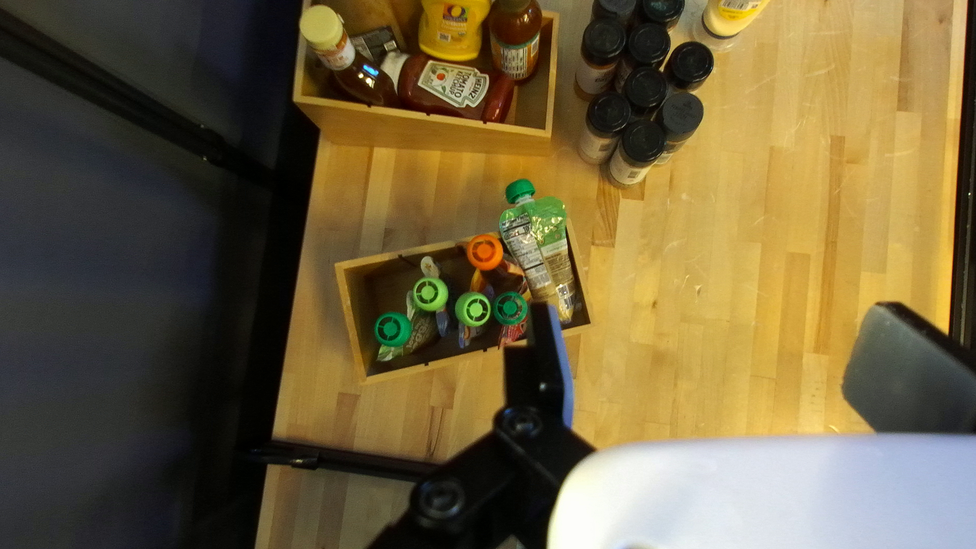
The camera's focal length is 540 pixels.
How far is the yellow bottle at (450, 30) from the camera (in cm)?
61.0
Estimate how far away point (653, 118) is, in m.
0.564
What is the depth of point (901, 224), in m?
0.624
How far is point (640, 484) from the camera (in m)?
0.075
